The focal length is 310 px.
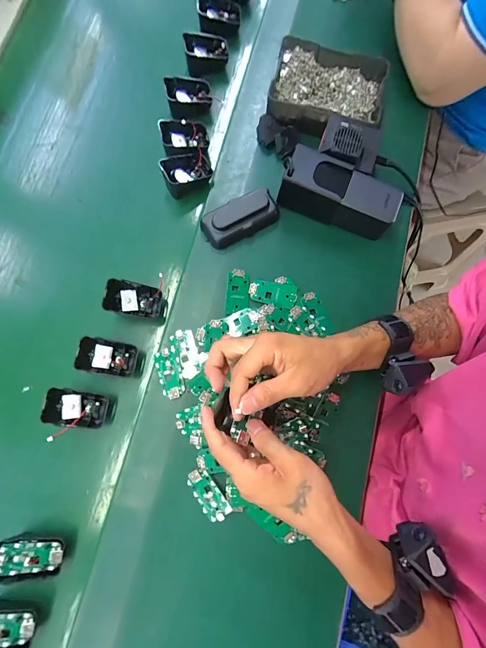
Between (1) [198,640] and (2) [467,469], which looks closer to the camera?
(2) [467,469]

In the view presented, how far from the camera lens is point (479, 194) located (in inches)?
28.76

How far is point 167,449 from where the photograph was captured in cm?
37.4

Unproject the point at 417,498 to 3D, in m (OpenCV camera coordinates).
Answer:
(0.215, 0.216, 0.367)

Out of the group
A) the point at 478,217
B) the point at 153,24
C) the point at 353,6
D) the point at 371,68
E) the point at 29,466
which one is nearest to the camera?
the point at 29,466

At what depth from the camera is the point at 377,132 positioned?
1.450ft

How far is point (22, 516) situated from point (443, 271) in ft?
4.099

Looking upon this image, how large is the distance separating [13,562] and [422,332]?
528mm

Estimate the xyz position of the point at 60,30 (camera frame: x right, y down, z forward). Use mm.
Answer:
(-335, -536, 602)

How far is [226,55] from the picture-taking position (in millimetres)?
508

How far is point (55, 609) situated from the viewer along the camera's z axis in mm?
345

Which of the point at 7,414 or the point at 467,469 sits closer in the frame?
the point at 467,469

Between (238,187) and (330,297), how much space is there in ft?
0.689

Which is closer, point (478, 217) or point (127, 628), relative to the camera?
point (127, 628)

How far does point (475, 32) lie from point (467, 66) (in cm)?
3.6

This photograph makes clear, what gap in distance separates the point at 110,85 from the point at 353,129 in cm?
40.5

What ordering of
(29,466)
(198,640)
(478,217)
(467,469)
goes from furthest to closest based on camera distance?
(478,217)
(29,466)
(198,640)
(467,469)

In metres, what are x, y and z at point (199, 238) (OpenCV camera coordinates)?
(-0.061, -0.117, 0.441)

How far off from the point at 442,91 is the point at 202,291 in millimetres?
471

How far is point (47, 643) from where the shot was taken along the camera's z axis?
13.30 inches

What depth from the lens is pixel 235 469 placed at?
26.3 centimetres

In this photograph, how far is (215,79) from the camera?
0.531 meters

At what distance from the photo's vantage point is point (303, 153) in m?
0.408
